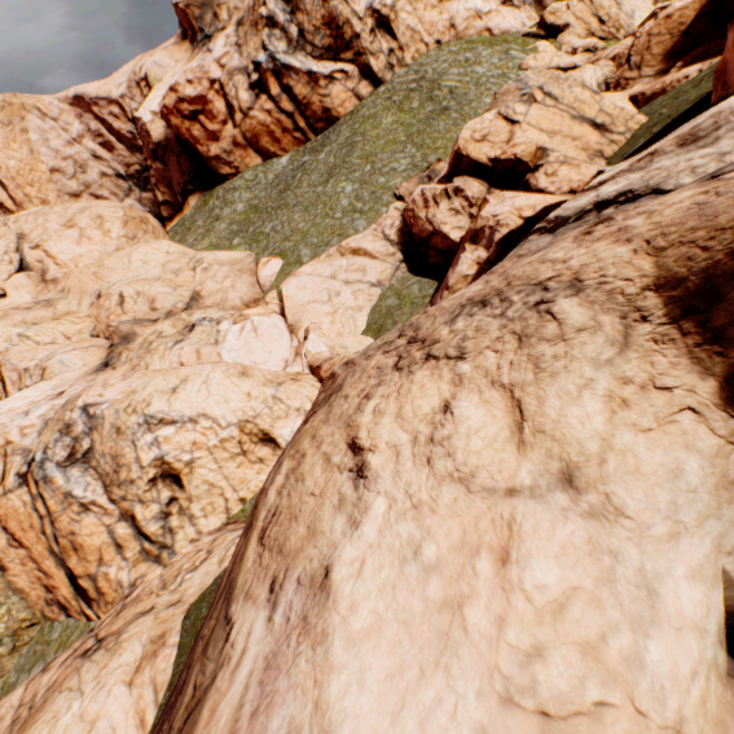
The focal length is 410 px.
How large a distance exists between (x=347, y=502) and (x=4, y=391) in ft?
133

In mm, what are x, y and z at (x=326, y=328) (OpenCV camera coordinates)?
(-2445, -2428, 25646)

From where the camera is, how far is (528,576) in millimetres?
1244

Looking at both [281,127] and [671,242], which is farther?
[281,127]

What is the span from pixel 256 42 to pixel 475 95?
24.6m

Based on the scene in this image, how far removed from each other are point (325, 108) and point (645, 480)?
172ft

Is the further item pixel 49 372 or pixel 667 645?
pixel 49 372

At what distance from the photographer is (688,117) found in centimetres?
1747

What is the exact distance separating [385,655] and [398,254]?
28.0 m

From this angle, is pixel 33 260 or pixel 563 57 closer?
pixel 563 57

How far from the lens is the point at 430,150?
3468 centimetres

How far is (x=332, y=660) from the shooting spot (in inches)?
44.8

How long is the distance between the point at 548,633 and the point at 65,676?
626 cm

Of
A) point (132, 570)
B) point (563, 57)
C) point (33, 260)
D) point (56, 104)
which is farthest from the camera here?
point (56, 104)

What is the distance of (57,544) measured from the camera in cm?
1931

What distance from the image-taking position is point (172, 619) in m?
5.07

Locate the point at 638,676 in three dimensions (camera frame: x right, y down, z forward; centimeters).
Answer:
(69, 78, 105)

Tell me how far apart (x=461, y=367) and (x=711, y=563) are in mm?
1270

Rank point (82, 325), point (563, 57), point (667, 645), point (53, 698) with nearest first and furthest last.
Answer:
point (667, 645) < point (53, 698) < point (82, 325) < point (563, 57)

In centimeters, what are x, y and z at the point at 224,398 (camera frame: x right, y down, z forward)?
(-698, 151, 2064)

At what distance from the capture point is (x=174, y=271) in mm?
35415

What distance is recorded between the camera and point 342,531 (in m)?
1.63

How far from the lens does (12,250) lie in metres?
44.3
